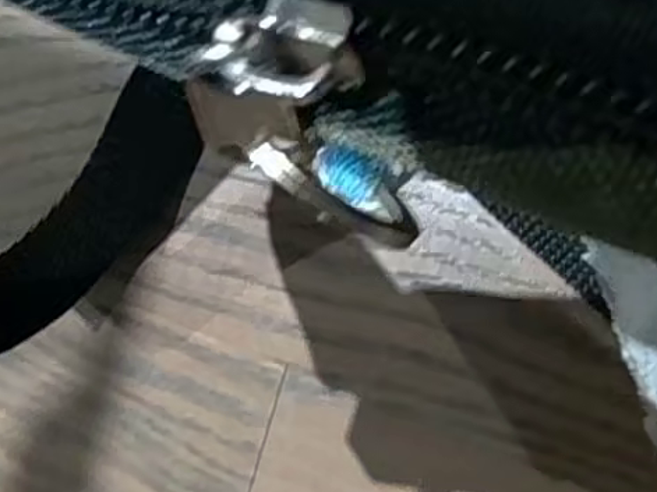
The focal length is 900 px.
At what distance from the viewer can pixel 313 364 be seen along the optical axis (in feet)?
0.77

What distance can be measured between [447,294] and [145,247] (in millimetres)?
82

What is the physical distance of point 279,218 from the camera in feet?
0.76

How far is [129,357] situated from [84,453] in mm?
36

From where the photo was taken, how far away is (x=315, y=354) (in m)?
0.23

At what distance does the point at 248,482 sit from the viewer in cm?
24.8

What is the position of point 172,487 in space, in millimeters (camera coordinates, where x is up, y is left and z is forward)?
(-70, 46, 255)

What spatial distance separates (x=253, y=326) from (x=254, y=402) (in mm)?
21

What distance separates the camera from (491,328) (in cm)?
22.2

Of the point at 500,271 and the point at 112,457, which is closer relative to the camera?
the point at 500,271

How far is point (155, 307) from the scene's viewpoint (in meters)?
0.24

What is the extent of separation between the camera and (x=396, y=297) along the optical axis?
0.23m

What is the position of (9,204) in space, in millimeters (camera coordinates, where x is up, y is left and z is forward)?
(12, 93, 250)

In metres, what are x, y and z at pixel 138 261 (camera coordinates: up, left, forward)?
(-0.004, 0.053, 0.243)

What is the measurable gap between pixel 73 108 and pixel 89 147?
0.47 inches

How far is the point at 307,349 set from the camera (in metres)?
0.23

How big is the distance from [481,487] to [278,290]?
0.07 meters

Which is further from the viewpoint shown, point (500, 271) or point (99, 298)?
point (99, 298)

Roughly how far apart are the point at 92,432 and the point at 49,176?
77 mm

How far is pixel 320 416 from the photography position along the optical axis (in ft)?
0.78
